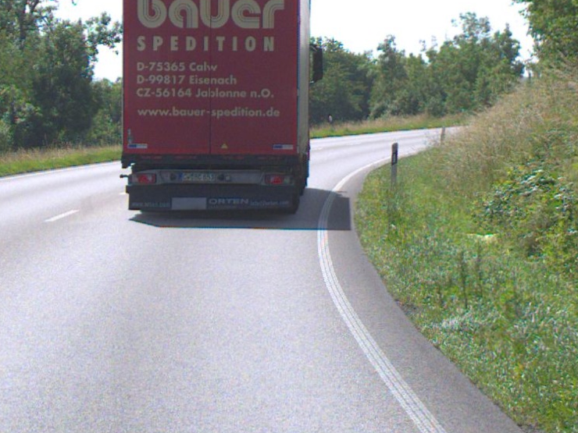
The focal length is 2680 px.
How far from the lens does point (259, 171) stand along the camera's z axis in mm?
37691

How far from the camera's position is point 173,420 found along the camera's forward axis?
13.4m

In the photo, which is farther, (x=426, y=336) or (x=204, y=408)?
(x=426, y=336)

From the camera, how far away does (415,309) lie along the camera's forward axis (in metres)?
21.2

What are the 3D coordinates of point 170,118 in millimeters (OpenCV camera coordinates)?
(-1657, -1361, 37568)

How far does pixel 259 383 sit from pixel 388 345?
2.73 meters

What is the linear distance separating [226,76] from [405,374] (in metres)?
21.7

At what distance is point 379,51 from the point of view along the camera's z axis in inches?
1479

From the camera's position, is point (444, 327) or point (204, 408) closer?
point (204, 408)

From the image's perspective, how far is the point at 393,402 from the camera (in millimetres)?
14541

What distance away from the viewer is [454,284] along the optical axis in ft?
75.9

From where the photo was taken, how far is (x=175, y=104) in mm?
37559

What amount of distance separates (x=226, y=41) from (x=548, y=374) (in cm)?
2224

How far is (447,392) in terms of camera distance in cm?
1507

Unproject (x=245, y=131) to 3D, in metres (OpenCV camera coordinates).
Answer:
(-0.61, -1.19, 37.54)

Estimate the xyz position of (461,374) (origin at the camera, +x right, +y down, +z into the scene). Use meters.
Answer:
(1.02, 0.93, 16.06)

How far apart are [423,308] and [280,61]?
1667 cm

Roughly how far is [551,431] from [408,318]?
6857mm

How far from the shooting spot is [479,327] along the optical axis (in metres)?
18.5

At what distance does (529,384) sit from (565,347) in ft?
6.97
